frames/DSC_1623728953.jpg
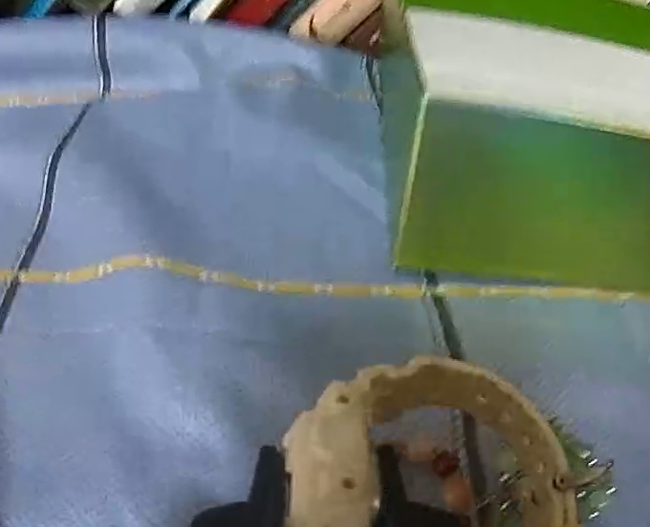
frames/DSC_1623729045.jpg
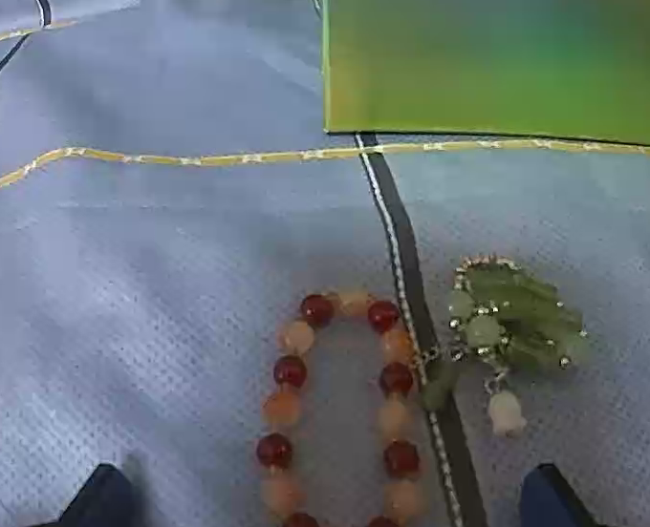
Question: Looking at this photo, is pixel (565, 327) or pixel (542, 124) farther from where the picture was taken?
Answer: pixel (542, 124)

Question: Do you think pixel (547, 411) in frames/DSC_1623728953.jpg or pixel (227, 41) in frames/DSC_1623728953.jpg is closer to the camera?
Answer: pixel (547, 411) in frames/DSC_1623728953.jpg

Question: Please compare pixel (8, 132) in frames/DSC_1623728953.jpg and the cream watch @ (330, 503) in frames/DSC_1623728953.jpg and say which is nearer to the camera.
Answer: the cream watch @ (330, 503) in frames/DSC_1623728953.jpg

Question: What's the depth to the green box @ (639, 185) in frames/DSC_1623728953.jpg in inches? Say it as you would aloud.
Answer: seven inches

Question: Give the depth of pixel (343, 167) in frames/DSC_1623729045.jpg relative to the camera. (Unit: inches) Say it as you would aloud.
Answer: eight inches

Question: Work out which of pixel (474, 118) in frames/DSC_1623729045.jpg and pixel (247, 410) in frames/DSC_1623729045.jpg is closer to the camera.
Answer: pixel (247, 410) in frames/DSC_1623729045.jpg

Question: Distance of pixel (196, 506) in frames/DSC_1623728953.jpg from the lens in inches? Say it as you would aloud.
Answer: six inches

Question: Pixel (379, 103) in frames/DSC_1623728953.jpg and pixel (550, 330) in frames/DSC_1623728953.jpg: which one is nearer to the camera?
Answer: pixel (550, 330) in frames/DSC_1623728953.jpg

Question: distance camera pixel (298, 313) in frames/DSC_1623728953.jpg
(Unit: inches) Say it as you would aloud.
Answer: eight inches

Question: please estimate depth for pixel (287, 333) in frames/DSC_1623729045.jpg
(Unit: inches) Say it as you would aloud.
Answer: six inches

